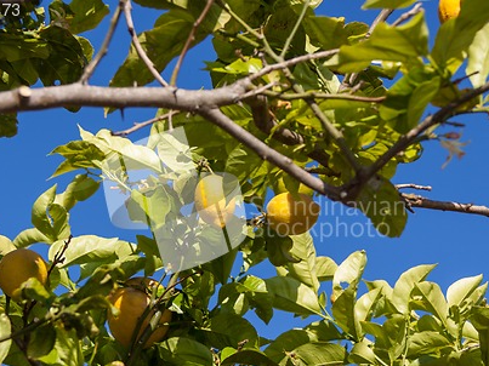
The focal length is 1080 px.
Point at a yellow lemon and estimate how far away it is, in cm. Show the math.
Location: (134, 313)
Endpoints: (130, 279), (143, 347)
Size in pixels = √((143 − 130)² + (347 − 279)²) = 69 px
Real size ≈ 8.6 cm
Depth = focal length × real size / size in pixels = 1080 × 8.6 / 69 = 134.6 cm
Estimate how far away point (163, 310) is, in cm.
135.8
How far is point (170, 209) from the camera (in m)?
1.330
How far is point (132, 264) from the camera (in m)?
1.438
